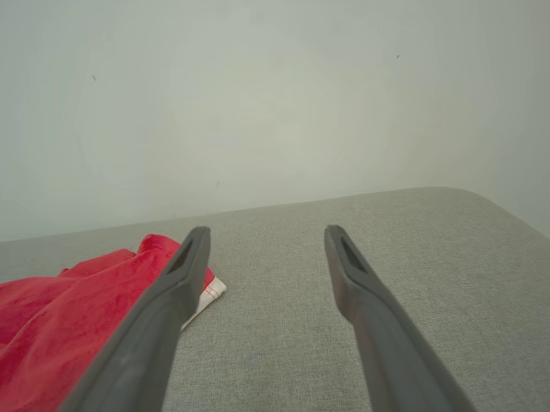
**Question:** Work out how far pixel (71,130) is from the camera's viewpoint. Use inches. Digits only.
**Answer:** 21.8

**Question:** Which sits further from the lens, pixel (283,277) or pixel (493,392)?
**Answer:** pixel (283,277)

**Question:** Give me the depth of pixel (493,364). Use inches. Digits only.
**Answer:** 7.6

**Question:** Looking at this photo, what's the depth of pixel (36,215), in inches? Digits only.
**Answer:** 24.7

